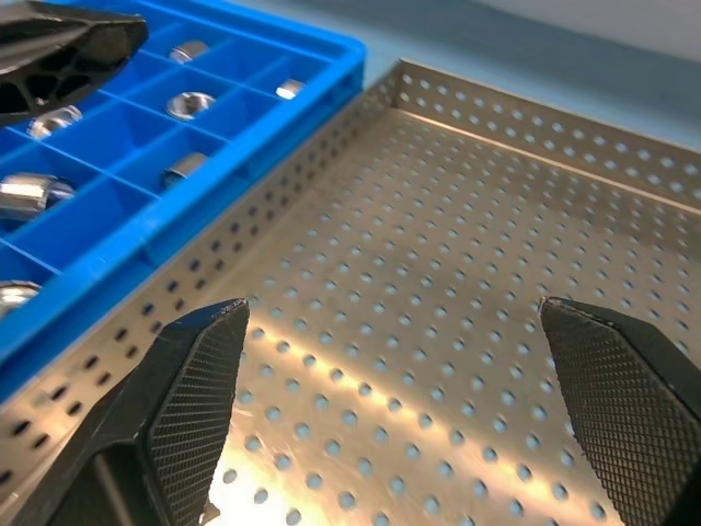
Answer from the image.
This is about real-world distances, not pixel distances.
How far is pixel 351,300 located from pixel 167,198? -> Roughly 113 mm.
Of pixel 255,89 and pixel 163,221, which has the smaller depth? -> Pixel 163,221.
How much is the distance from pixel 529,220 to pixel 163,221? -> Roughly 244 mm.
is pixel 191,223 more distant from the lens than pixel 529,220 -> No.
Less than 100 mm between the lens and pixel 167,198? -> No.
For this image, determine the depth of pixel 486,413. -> Roughly 215 mm.
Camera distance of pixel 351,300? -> Roughly 255 mm.
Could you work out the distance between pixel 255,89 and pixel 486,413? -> Roughly 256 mm.
